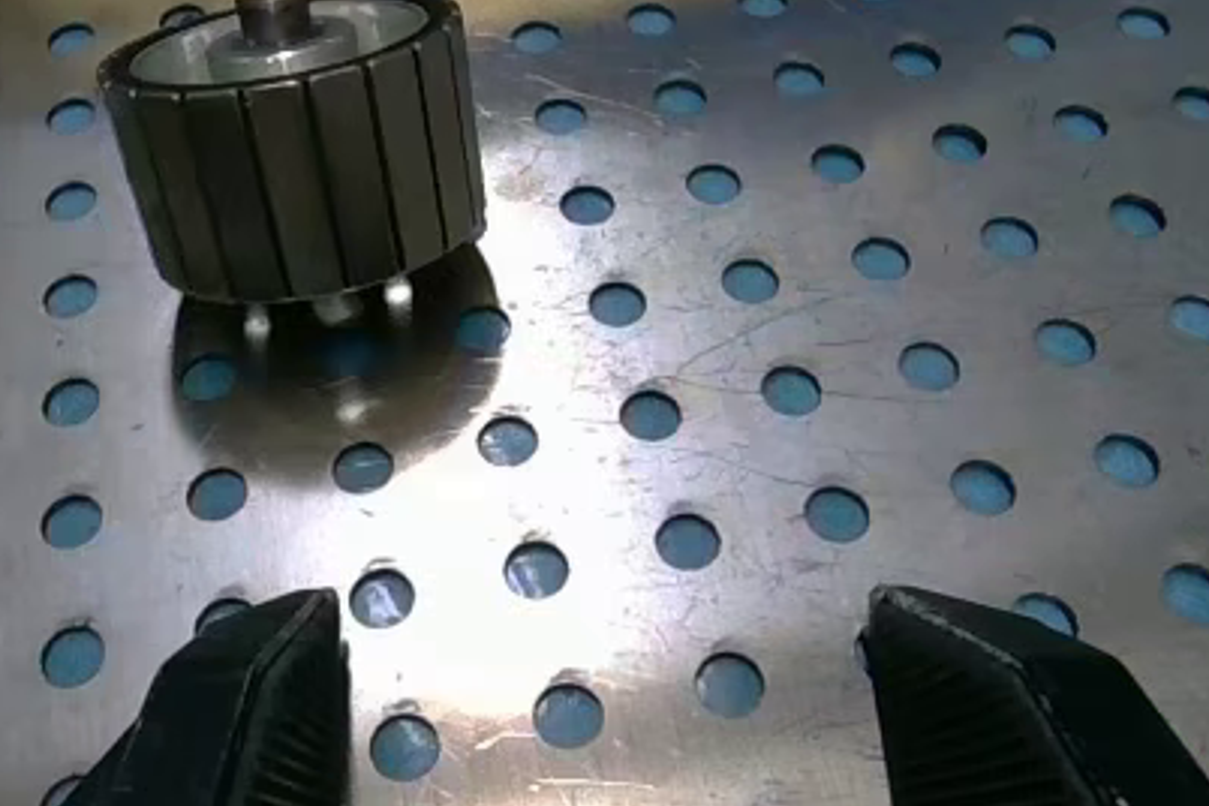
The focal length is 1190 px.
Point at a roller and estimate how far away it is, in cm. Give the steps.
Position in the image: (299, 139)
Edge pixels: (125, 168), (473, 118)
Apparent size = √((473 − 125)² + (168 − 118)²) = 352 px
Real size ≈ 3.7 cm
Depth = focal length × real size / apparent size = 1190 × 3.7 / 352 = 12.5 cm
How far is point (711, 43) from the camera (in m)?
0.160
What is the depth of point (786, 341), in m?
0.131
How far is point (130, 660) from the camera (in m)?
0.117
